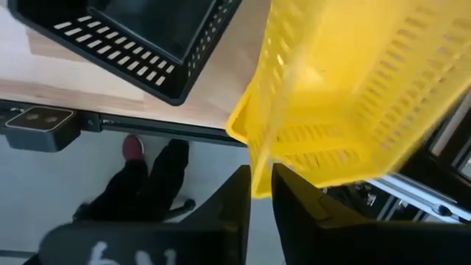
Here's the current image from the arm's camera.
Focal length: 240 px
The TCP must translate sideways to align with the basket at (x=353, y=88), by 9.5 cm right.
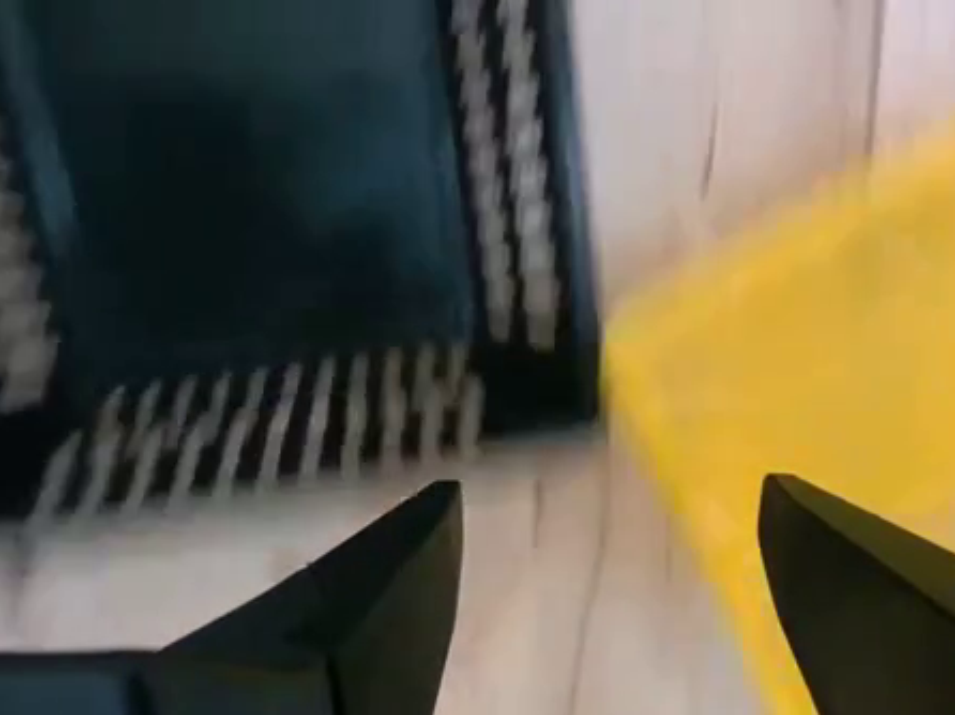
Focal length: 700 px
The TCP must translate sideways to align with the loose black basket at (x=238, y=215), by 7.5 cm left.
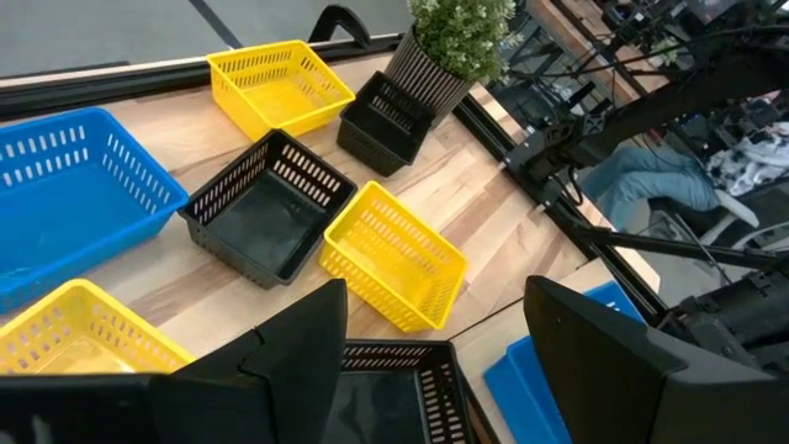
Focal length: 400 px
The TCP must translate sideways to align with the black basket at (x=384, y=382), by 2.5 cm left.
